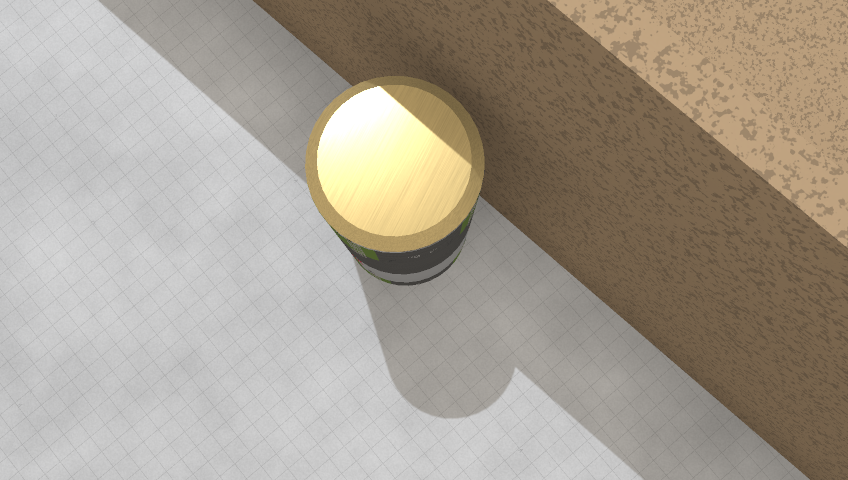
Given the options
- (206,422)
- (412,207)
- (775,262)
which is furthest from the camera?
(206,422)

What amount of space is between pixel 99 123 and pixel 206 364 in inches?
4.67

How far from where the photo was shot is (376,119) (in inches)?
10.24

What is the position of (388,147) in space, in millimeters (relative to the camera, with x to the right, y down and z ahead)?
(-10, -27, 259)

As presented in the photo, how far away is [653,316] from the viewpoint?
0.338 metres

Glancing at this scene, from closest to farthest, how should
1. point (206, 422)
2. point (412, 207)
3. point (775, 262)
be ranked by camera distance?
1. point (775, 262)
2. point (412, 207)
3. point (206, 422)

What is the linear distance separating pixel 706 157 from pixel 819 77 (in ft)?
0.825

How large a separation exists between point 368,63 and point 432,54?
0.255ft

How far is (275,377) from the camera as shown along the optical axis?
383 mm

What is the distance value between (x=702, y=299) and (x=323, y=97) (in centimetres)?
20.1

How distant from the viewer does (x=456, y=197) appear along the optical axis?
0.843ft

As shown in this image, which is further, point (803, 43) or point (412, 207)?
point (803, 43)

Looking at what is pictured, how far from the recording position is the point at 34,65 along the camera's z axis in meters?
0.402

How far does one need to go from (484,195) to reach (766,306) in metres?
0.170

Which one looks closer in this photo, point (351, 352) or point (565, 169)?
point (565, 169)

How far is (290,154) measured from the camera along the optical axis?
396 mm

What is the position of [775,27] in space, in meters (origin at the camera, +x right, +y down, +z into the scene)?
(0.158, -0.095, 0.399)

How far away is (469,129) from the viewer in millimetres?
261

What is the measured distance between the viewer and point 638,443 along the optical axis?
14.91 inches

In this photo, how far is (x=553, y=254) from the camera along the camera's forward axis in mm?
381

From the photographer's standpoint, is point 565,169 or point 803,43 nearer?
point 565,169

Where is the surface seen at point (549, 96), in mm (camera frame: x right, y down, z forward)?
(31, -35, 220)

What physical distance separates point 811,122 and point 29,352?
0.357 m
